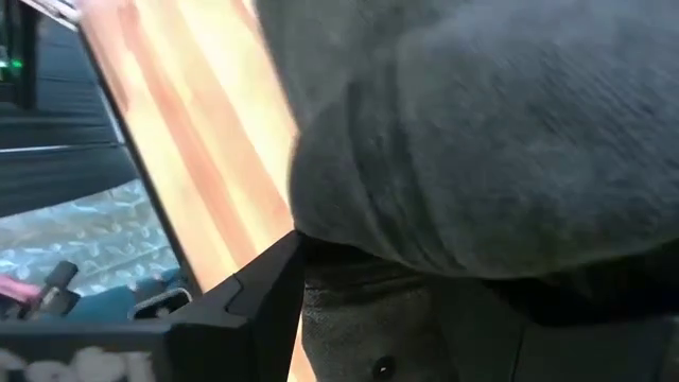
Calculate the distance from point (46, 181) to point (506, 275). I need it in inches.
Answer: Approximately 102.9 in.
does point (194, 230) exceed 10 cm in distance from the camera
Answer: Yes.
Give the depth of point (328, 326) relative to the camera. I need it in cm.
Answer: Approximately 11.0 cm.
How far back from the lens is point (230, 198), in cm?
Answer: Approximately 22.4 cm.
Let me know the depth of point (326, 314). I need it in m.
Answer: Approximately 0.109 m.
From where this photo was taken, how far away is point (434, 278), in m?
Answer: Approximately 0.094 m.
